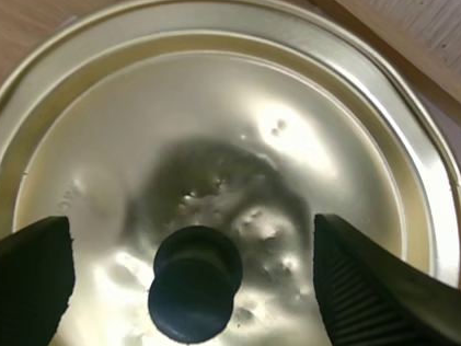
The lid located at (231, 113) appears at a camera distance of 13.8 cm.
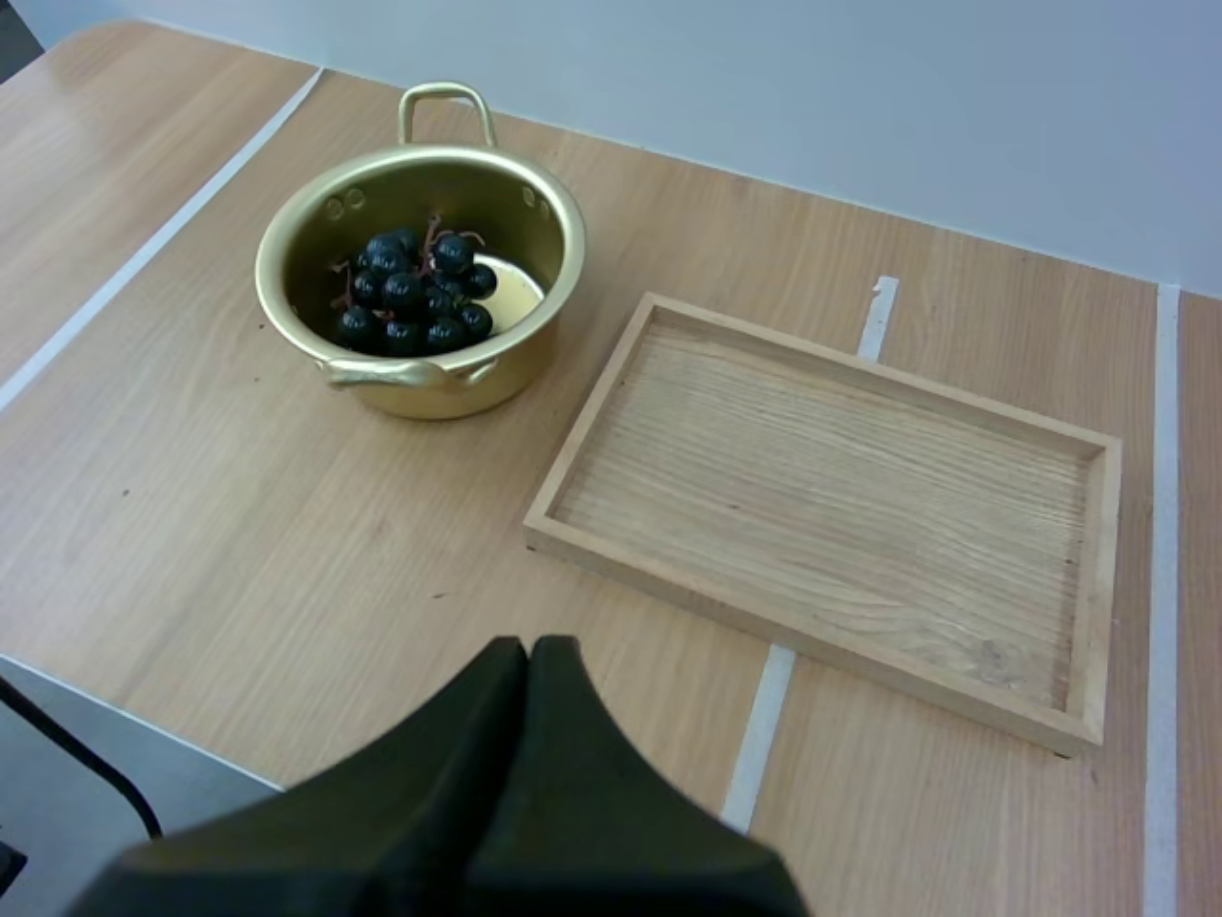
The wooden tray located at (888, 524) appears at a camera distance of 36.7 cm.
